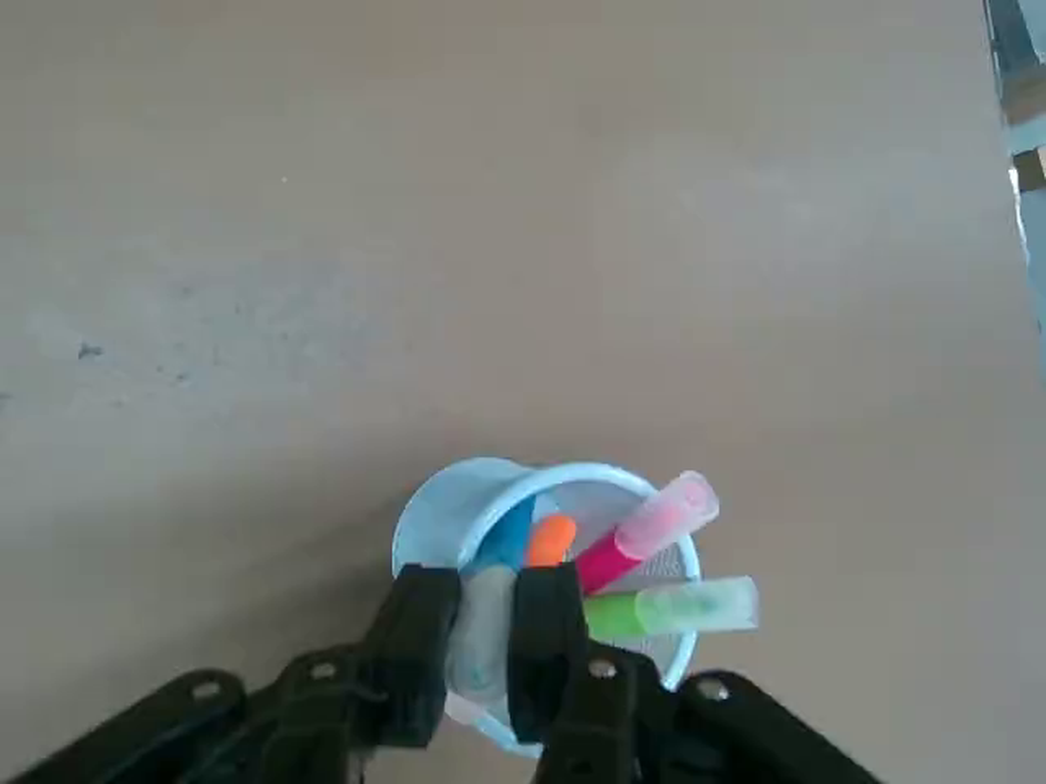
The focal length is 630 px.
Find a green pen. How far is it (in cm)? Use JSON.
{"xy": [670, 610], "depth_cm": 20.2}
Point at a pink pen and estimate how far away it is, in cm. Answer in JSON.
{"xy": [646, 531], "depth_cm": 20.4}
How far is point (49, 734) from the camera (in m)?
0.22
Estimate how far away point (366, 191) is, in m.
0.27
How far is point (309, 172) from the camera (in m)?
0.26
